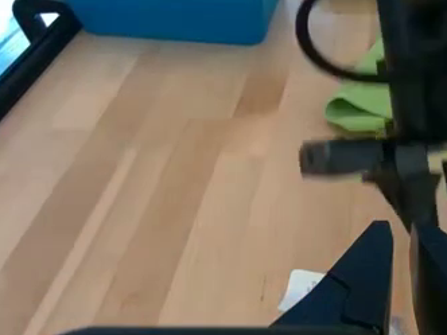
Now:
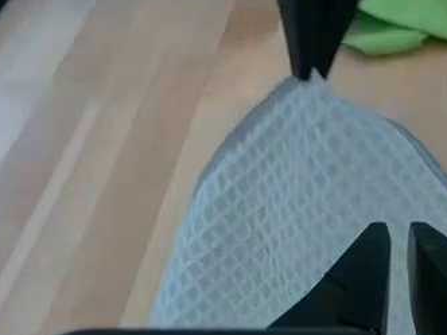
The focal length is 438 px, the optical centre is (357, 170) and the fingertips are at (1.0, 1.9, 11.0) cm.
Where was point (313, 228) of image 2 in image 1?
[310, 249]
